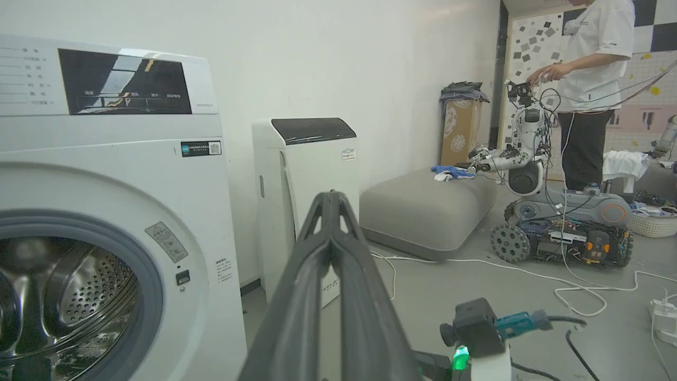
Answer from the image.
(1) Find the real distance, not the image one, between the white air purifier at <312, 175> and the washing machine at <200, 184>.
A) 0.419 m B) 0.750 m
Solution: A) 0.419 m
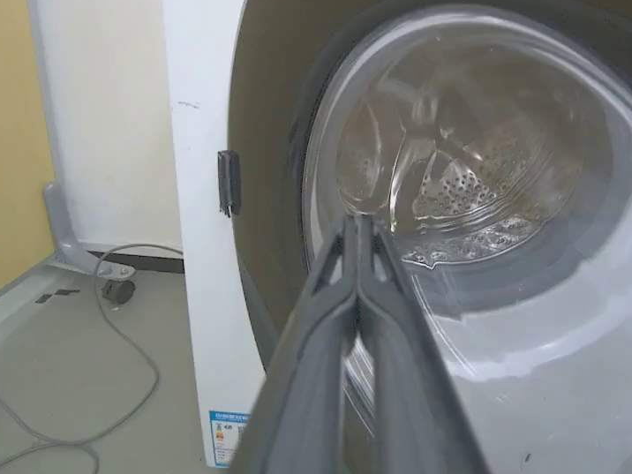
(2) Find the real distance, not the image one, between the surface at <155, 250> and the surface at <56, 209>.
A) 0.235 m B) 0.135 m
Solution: A) 0.235 m
